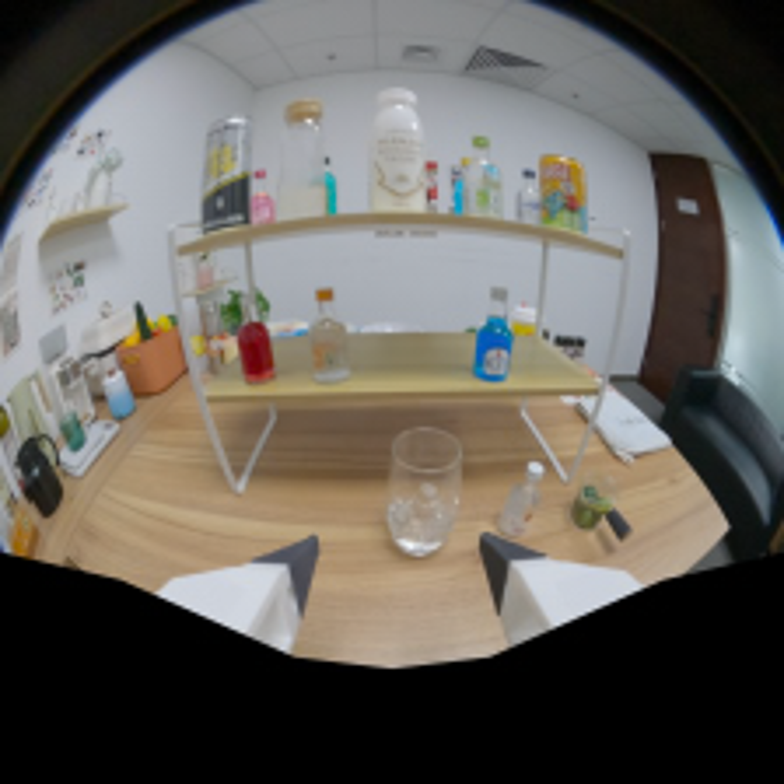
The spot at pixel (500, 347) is 200 mm above the table.
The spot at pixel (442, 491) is 111 mm above the table.
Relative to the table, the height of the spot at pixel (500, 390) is 158 mm.
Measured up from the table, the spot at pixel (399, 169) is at 372 mm.
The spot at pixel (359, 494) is 0 mm above the table.
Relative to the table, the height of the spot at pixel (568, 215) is 349 mm.
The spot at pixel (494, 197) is 353 mm above the table.
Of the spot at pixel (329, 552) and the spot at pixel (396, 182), the spot at pixel (396, 182) is higher.
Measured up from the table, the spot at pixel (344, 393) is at 157 mm.
